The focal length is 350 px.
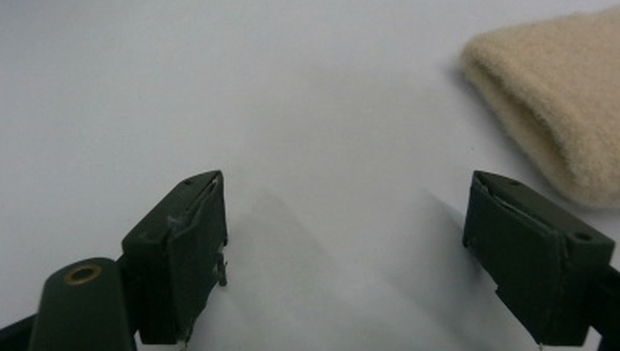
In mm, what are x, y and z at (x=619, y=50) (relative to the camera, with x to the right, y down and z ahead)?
(103, -42, 114)

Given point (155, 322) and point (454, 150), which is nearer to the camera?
point (155, 322)

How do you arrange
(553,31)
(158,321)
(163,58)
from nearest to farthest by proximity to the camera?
(158,321) → (553,31) → (163,58)

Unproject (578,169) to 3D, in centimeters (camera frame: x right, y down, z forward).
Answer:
(7.5, -0.2, 9.5)

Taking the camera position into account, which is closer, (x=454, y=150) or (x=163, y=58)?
(x=454, y=150)

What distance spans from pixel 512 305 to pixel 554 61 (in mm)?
83

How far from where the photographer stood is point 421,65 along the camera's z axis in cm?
14.2

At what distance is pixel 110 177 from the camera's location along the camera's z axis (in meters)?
0.120

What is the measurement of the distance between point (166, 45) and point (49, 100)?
0.050 metres

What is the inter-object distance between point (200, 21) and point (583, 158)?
153 mm

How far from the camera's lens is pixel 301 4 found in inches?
6.35

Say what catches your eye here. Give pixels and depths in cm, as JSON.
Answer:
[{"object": "beige glove", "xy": [588, 108], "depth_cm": 10.0}]

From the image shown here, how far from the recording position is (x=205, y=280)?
0.253ft

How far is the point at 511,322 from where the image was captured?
0.317 ft

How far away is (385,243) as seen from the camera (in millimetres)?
108

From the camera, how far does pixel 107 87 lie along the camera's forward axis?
0.456ft

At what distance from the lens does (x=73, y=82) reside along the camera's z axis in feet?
0.460

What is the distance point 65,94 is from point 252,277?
106mm
